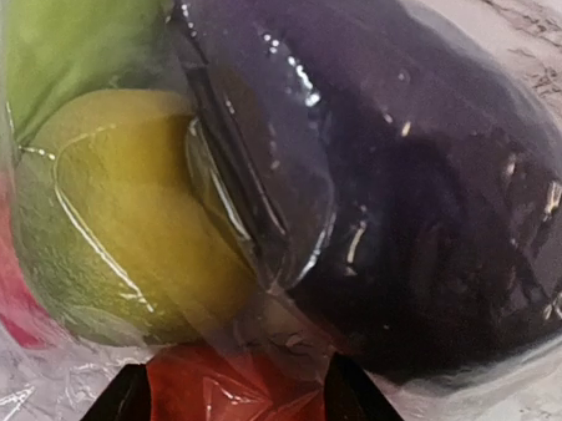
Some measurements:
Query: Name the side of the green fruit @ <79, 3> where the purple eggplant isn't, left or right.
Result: left
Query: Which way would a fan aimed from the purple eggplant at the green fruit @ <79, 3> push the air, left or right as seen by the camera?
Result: left
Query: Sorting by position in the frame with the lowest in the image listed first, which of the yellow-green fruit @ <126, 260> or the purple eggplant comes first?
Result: the yellow-green fruit
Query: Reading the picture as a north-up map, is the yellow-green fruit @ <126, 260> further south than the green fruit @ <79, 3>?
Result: yes
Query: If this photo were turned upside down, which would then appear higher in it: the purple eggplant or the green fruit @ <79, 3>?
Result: the purple eggplant
